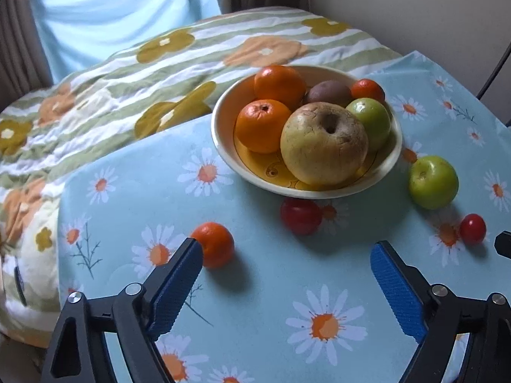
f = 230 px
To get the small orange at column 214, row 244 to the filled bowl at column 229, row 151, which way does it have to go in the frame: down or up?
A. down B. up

B.

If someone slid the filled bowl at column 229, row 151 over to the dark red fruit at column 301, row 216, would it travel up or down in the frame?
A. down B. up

A.

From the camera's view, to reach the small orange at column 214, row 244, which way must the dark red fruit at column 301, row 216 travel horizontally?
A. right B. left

B.

